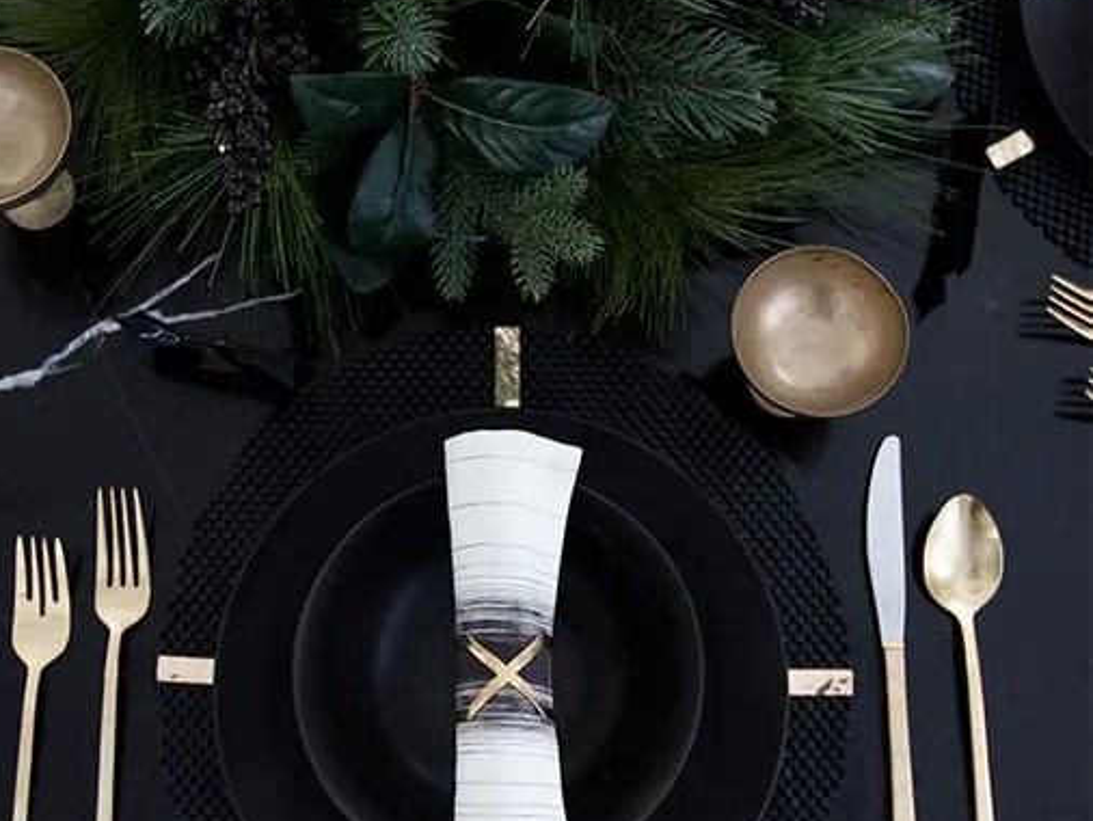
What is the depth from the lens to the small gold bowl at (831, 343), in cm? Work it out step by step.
Opposite edges: (730, 332), (910, 332)
Real size across the view ≈ 7.2 cm
Apparent size = 910 - 730 = 180 px
Focal length ≈ 1420 px
Distance from the camera = focal length * real size / apparent size = 1420 * 7.2 / 180 = 56.8 cm
